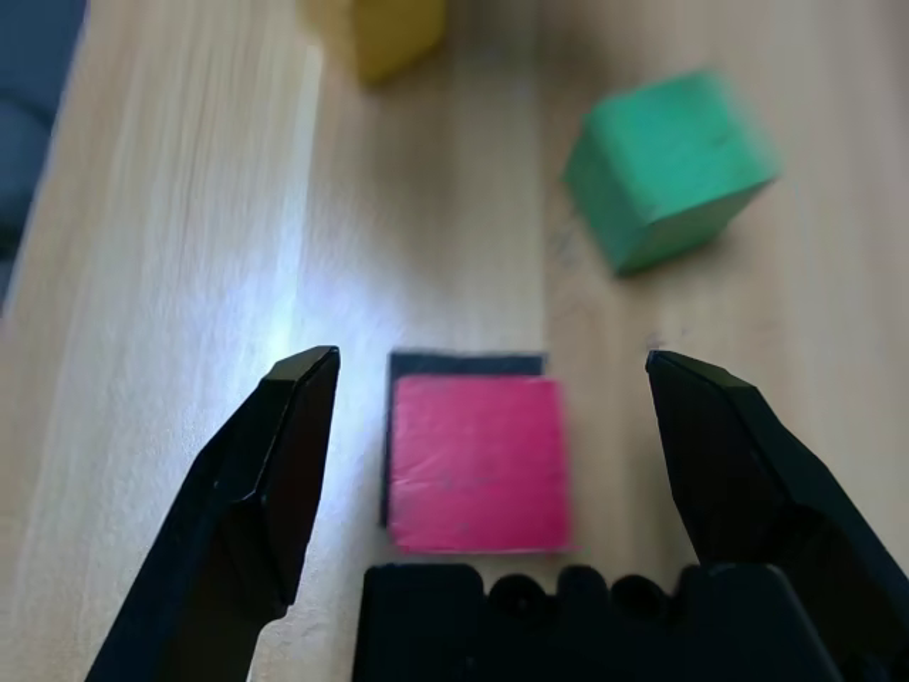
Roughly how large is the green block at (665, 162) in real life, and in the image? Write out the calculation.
Actual size ≈ 5.4 cm
Edge pixels: (627, 94), (709, 238)
Size in pixels = √((709 - 627)² + (238 - 94)²) = 166 px
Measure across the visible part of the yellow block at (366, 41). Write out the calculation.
Actual size ≈ 4.3 cm
Edge pixels: (324, 41), (439, 41)
Size in pixels = 439 - 324 = 115 px
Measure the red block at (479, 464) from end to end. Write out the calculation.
Actual size ≈ 4.0 cm
Edge pixels: (479, 377), (479, 551)
Size in pixels = 551 - 377 = 174 px
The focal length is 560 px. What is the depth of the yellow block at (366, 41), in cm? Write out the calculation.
Distance from the camera = focal length · actual size / size in pixels = 560 · 4.3 / 115 = 20.9 cm
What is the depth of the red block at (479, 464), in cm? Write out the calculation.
Distance from the camera = focal length · actual size / size in pixels = 560 · 4.0 / 174 = 12.9 cm
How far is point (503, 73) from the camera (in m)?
0.21
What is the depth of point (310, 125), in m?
0.20
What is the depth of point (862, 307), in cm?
18.7
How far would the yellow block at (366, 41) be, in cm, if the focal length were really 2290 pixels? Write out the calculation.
Distance from the camera = focal length · actual size / size in pixels = 2290 · 4.3 / 115 = 85.6 cm
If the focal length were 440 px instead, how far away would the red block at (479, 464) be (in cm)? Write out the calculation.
Distance from the camera = focal length · actual size / size in pixels = 440 · 4.0 / 174 = 10.1 cm
